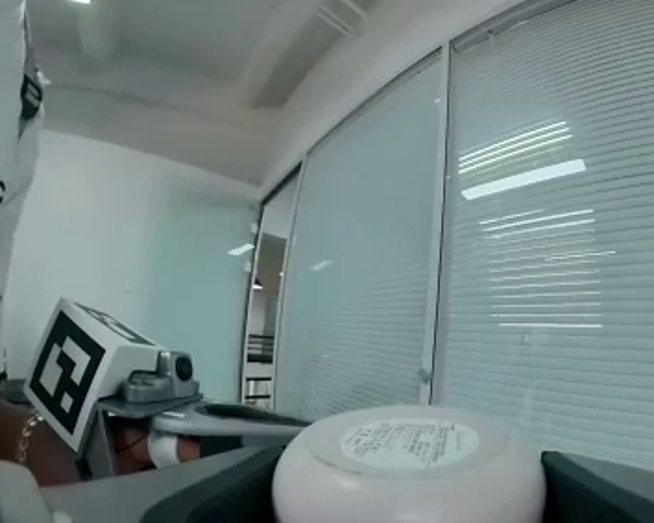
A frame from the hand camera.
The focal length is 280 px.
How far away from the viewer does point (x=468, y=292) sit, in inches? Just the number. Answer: 26.7
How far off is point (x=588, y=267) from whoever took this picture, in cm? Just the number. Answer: 42.5
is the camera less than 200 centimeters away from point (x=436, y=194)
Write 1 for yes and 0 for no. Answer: 1
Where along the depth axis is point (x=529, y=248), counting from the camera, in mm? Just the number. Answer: 558
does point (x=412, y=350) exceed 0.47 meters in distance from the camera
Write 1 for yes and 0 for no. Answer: 1
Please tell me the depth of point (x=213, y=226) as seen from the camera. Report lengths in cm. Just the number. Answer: 291.4
